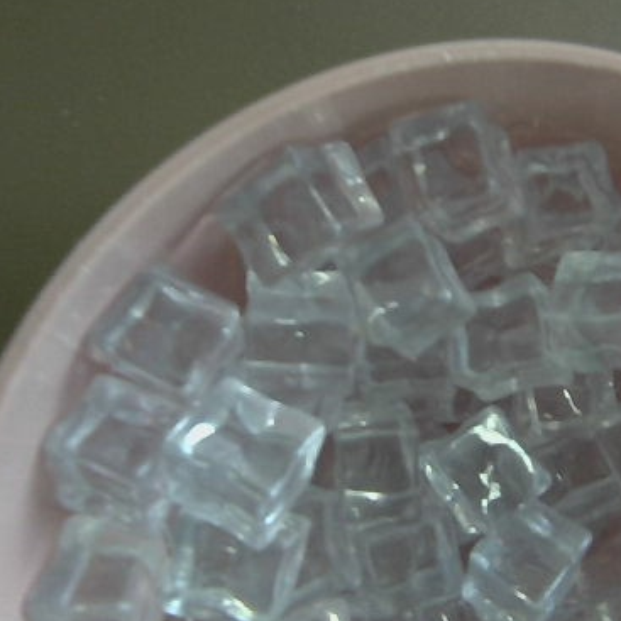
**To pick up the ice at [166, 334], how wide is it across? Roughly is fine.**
24 mm

